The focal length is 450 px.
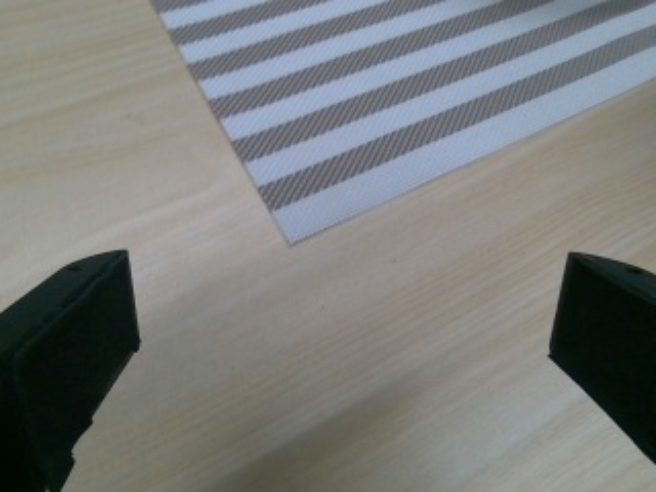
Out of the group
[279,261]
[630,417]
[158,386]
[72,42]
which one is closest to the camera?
[630,417]

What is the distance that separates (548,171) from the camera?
0.594 ft

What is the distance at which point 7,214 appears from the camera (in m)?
0.15

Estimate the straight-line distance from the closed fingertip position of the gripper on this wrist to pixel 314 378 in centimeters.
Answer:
4.1

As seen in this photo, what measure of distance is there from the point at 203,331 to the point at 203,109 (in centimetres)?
9.0

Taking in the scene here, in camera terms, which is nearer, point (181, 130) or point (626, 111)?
point (181, 130)

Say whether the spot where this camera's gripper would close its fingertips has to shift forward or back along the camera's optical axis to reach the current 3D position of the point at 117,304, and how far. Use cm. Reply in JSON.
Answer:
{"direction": "back", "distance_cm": 3.1}

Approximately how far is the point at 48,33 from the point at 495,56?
0.649 ft

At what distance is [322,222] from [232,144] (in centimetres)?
4.7

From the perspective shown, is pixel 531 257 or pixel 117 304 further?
pixel 531 257

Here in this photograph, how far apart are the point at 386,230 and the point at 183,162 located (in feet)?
0.26

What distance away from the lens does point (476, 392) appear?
141 mm

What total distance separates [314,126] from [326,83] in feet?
0.08

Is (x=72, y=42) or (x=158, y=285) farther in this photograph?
(x=72, y=42)

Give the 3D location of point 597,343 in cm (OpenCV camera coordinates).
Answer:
(5.0, 1.8, 8.5)

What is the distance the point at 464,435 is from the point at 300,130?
0.12 m

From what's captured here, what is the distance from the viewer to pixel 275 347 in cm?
13.9

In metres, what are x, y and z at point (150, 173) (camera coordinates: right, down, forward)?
(-0.065, -0.027, 0.160)

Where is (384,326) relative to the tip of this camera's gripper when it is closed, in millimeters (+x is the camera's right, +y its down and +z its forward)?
(15, 19, 32)

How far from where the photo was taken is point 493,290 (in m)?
0.16

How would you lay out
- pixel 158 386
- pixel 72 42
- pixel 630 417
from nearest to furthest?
pixel 630 417 → pixel 158 386 → pixel 72 42

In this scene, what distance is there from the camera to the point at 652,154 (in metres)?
0.19

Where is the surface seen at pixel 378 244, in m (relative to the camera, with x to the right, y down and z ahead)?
(0.017, 0.000, 0.158)

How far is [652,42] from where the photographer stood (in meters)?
0.22

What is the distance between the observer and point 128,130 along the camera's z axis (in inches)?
6.59

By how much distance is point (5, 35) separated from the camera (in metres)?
0.18

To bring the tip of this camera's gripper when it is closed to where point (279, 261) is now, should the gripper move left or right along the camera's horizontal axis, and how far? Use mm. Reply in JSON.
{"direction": "left", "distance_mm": 20}
